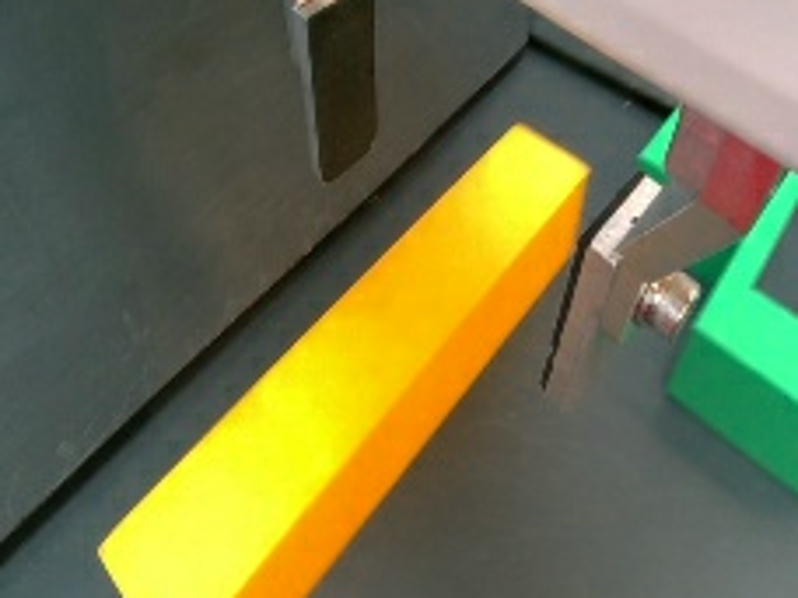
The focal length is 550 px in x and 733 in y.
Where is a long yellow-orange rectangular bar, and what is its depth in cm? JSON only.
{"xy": [222, 550], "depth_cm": 14.8}
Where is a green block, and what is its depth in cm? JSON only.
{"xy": [785, 393], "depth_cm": 17.9}
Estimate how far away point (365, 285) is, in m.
0.194
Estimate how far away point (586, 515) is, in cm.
19.1
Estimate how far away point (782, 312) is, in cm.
19.4
